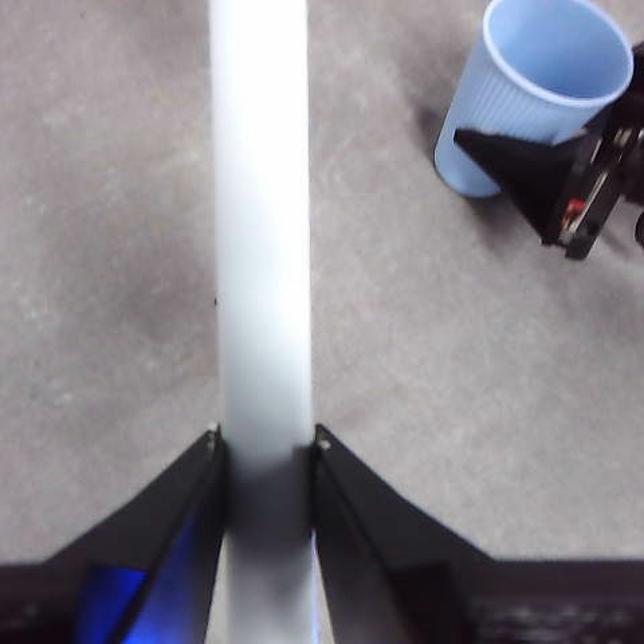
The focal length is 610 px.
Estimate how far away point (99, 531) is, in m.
0.087
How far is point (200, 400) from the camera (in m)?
0.356
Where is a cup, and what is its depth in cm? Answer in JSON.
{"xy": [550, 61], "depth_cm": 36.8}
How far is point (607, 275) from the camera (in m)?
0.409
